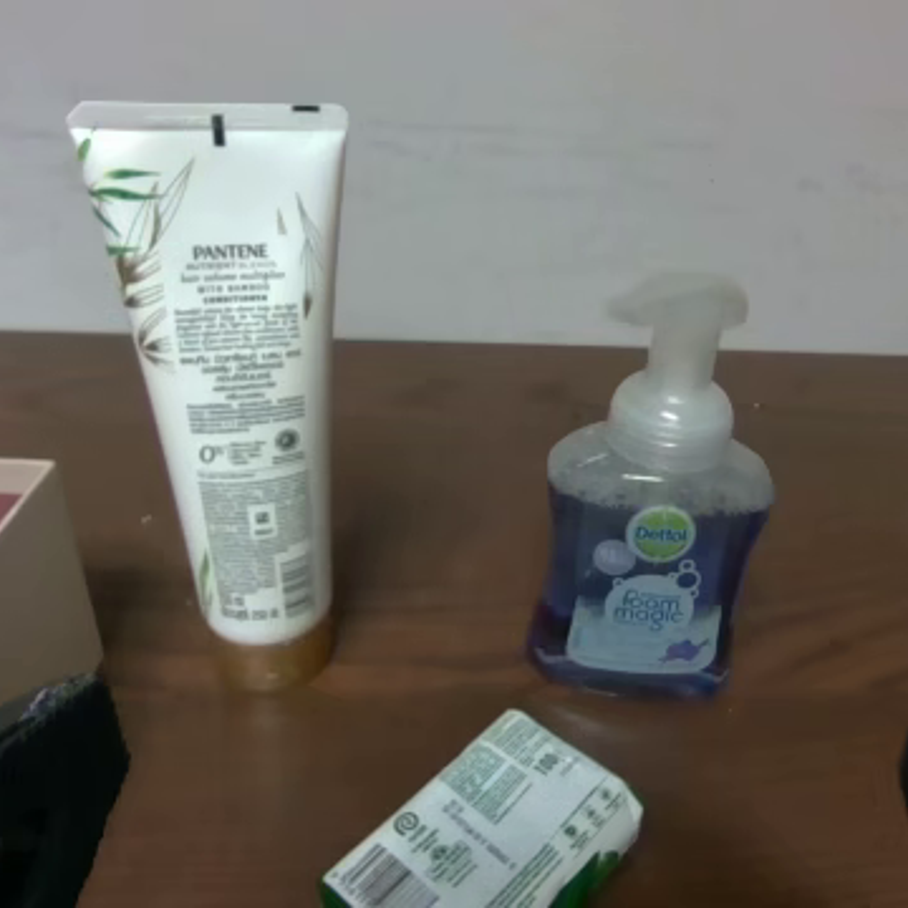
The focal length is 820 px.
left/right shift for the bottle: right: 53 millimetres
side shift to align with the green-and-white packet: right: 3 millimetres
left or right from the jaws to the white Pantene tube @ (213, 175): left
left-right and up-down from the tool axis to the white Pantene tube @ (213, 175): left: 83 millimetres; up: 46 millimetres
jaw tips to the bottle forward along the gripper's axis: 171 millimetres
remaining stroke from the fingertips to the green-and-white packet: 99 millimetres
